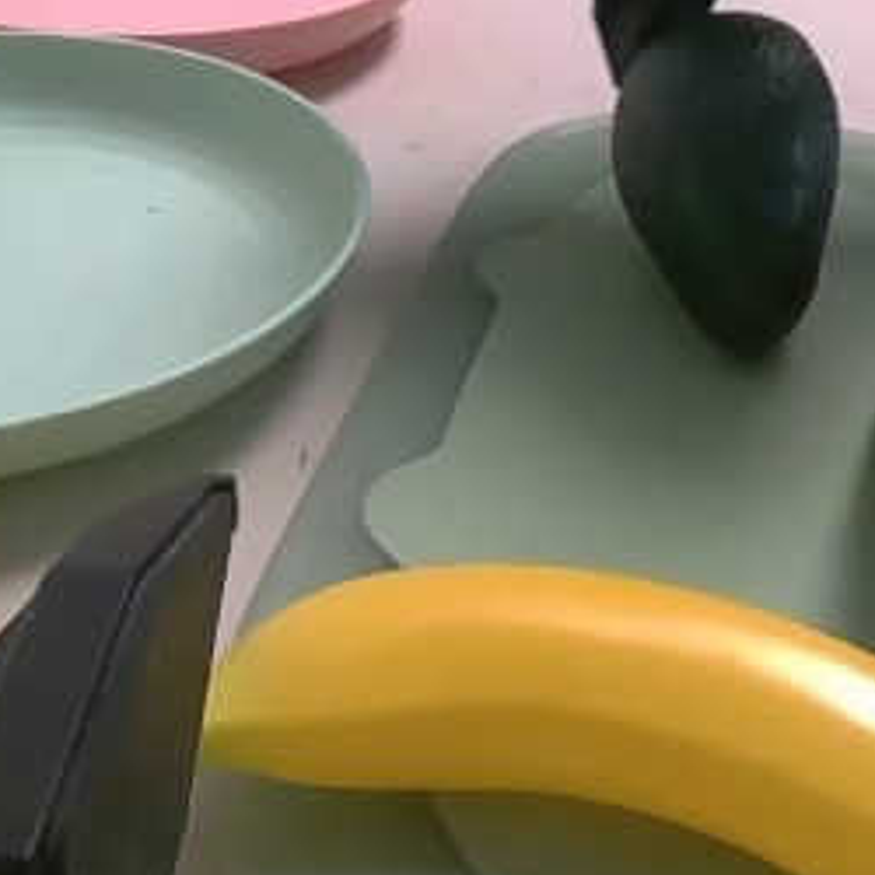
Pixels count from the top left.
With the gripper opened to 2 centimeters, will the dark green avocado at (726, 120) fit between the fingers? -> No
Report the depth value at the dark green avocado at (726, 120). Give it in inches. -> 12 inches
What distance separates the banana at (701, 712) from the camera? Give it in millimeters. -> 186 millimeters
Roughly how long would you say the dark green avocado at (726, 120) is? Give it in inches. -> 3 inches
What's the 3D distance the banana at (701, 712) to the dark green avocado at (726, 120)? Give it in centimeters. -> 17 centimeters
